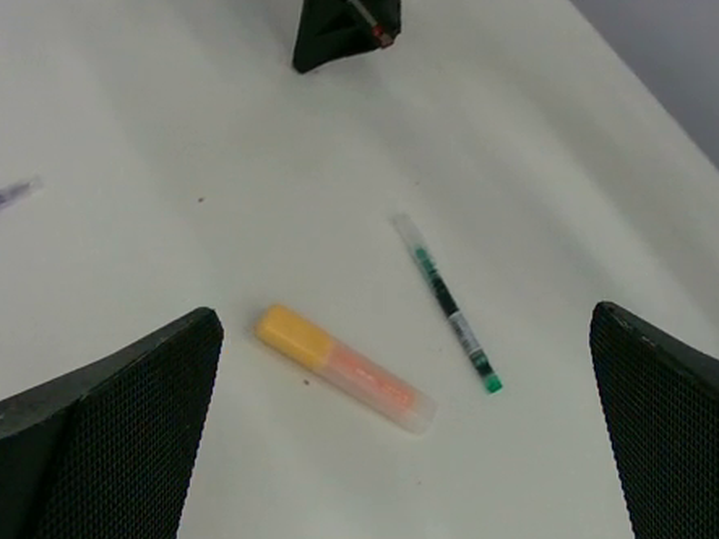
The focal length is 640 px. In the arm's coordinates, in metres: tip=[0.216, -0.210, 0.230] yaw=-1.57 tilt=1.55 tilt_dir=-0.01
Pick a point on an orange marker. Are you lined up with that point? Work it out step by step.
Orange marker: pixel (284, 330)
Going straight down, the gripper lands at: (223, 535)
Offset right in the image ≈ 0.013 m
Offset up in the image ≈ 0.109 m
Image right, in the arm's axes = (cos(yaw), sin(yaw)) = (cos(-1.57), sin(-1.57)) = (0.001, -1.000)
Image up, in the arm's axes = (-sin(yaw), cos(yaw)) = (1.000, 0.001)
Move = offset right × image right + offset up × image up = 0.013 × (0.001, -1.000) + 0.109 × (1.000, 0.001) = (0.109, -0.013) m
New position = tip + move = (0.216, -0.210) + (0.109, -0.013) = (0.325, -0.223) m
Length of the move = √(0.109² + (-0.013)²) = 0.110 m
Lined up (within 0.02 m)? 0.110 ≥ 0.02, so no
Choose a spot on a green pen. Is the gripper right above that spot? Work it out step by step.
Green pen: pixel (414, 241)
Going straight down, the gripper lands at: (223, 535)
Offset right in the image ≈ 0.101 m
Offset up in the image ≈ 0.210 m
Image right, in the arm's axes = (cos(yaw), sin(yaw)) = (cos(-1.57), sin(-1.57)) = (0.001, -1.000)
Image up, in the arm's axes = (-sin(yaw), cos(yaw)) = (1.000, 0.001)
Move = offset right × image right + offset up × image up = 0.101 × (0.001, -1.000) + 0.210 × (1.000, 0.001) = (0.210, -0.101) m
New position = tip + move = (0.216, -0.210) + (0.210, -0.101) = (0.426, -0.311) m
Length of the move = √(0.210² + (-0.101)²) = 0.233 m
Lined up (within 0.02 m)? 0.233 ≥ 0.02, so no
